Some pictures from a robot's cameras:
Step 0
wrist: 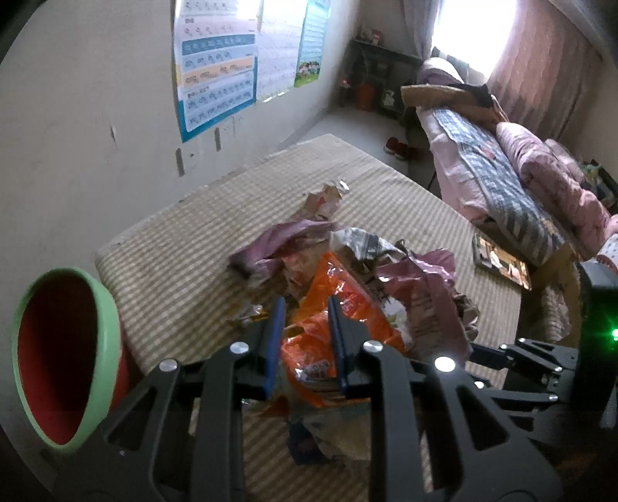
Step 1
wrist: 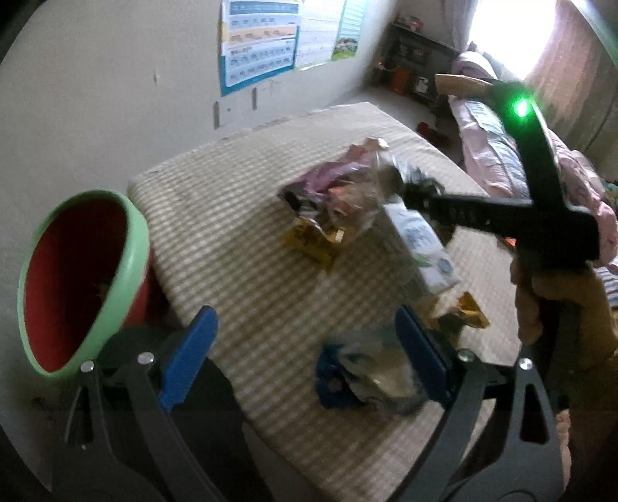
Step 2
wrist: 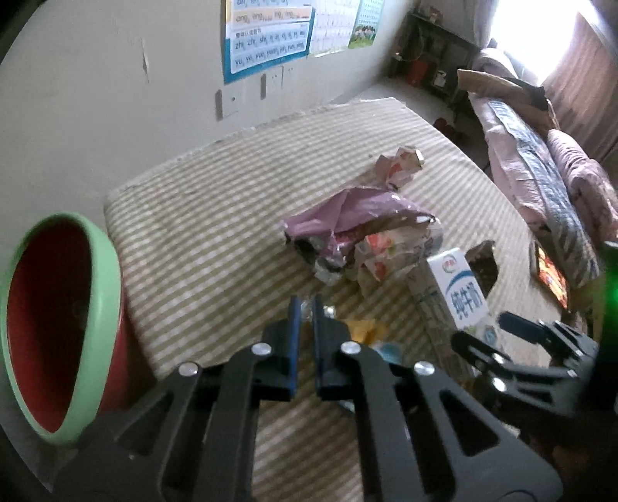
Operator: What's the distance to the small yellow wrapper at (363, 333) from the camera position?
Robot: Close to 174 millimetres.
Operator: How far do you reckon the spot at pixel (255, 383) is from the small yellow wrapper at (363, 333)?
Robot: Roughly 127 millimetres.
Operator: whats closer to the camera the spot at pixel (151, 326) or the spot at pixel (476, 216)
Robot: The closer one is the spot at pixel (151, 326).
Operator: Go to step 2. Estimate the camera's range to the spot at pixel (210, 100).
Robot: 458 millimetres, roughly.
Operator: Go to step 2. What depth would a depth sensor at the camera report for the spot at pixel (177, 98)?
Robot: That's 375 millimetres.
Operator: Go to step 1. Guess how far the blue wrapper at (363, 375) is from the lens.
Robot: Somewhere near 145 millimetres.
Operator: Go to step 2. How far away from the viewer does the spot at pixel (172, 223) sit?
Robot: Its depth is about 201 millimetres.
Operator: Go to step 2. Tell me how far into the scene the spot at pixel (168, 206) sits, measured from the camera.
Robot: It's 210 millimetres away.
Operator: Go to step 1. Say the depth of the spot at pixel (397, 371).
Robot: The depth is 142 millimetres.
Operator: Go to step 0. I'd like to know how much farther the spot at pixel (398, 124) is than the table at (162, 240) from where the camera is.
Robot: 1753 millimetres, approximately.
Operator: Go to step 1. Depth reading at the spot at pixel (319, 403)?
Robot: I'd estimate 166 millimetres.
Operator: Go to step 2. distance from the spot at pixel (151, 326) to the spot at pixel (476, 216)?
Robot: About 400 millimetres, straight-line.
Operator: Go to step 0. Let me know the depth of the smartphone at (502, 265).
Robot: Estimated at 327 millimetres.
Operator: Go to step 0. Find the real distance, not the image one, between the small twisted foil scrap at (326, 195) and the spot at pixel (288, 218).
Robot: It comes to 63 millimetres.
